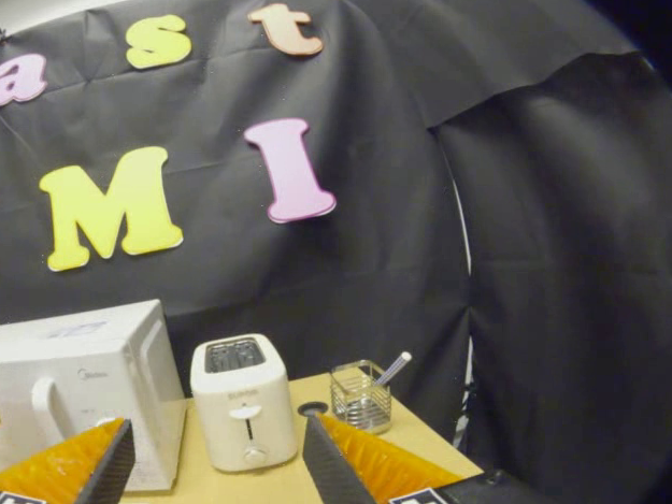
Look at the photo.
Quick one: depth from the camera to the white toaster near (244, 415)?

36.5 centimetres.

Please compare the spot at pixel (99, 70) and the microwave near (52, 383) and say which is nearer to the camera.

The microwave near (52, 383).

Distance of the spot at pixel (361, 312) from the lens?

87.6 centimetres.

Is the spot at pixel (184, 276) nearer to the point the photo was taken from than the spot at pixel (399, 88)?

Yes.

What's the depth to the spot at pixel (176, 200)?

76.3 centimetres.

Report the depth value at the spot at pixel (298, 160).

85.3 centimetres.

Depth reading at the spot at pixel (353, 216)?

88.6 centimetres.

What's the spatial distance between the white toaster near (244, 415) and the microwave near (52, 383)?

23.6 centimetres.

